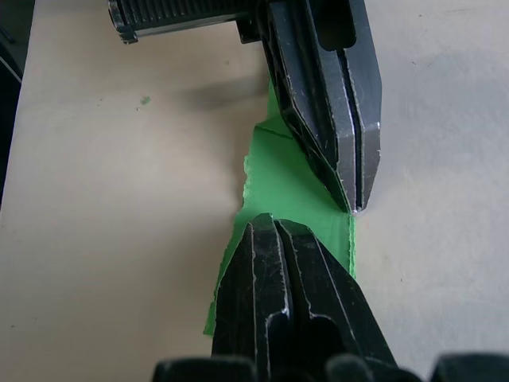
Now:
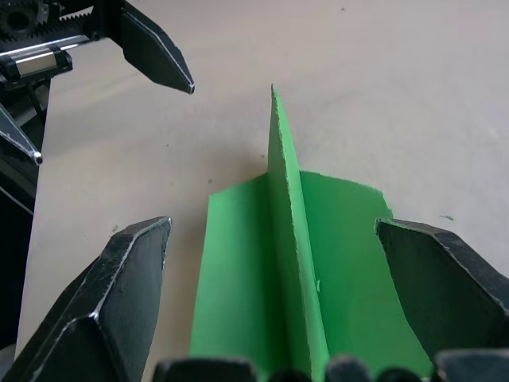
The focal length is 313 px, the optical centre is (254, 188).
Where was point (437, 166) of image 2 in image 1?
out of view
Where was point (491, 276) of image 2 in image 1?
on the gripper
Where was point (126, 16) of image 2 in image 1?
out of view
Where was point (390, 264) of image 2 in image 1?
on the gripper
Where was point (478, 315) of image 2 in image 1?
on the gripper
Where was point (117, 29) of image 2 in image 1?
out of view
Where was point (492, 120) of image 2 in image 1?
out of view
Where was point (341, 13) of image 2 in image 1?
out of view
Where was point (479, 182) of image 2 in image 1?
out of view
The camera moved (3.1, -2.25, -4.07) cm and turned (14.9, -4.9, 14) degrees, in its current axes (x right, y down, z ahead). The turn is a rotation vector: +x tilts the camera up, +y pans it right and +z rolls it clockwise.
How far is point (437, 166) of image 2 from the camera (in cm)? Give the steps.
Match in image 1: out of view, so can't triangulate
Estimated depth ≈ 15.8 cm
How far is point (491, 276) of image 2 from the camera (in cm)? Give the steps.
Match in image 1: it moves with the camera, so can't triangulate
Estimated depth ≈ 6.4 cm
